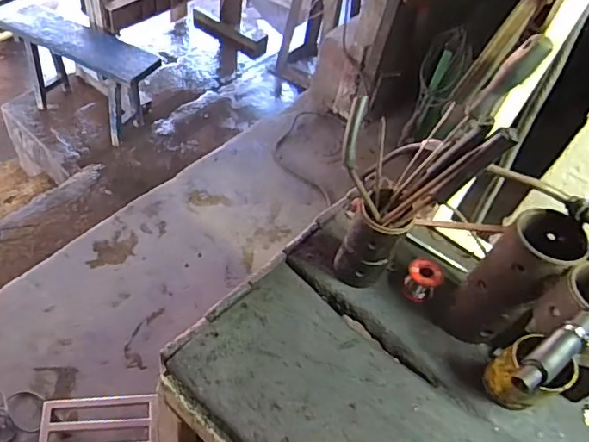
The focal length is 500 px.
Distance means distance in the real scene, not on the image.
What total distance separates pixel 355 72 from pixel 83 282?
1.64 m

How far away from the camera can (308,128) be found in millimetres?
2603

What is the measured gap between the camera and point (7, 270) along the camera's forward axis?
204.8cm

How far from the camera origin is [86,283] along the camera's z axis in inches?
69.75

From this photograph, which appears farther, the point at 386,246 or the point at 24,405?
the point at 24,405

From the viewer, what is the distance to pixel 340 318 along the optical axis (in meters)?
0.84

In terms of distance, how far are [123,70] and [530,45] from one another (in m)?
2.06

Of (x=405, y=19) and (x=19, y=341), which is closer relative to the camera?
(x=19, y=341)

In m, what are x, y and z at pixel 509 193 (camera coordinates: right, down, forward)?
(0.412, -0.050, 1.074)

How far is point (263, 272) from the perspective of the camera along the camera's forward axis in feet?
2.82

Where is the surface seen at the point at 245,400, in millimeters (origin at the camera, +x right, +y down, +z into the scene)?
(-76, 271, 732)

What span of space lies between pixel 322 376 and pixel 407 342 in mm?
155

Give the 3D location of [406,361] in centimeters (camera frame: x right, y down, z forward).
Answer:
(17.2, 22.7, 82.6)

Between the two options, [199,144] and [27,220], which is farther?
[199,144]

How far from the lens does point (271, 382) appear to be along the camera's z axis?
2.487 ft

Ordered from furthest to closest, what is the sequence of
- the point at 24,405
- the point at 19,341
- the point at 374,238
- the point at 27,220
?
the point at 27,220, the point at 19,341, the point at 24,405, the point at 374,238

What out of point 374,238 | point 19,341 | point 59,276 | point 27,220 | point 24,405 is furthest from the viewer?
point 27,220

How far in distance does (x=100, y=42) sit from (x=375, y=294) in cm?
224.9

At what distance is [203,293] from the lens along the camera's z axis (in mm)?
1852

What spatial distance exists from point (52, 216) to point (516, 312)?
2129 millimetres

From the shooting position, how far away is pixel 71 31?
253.0 centimetres

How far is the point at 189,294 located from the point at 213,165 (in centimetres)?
70.0

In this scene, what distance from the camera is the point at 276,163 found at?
7.918ft
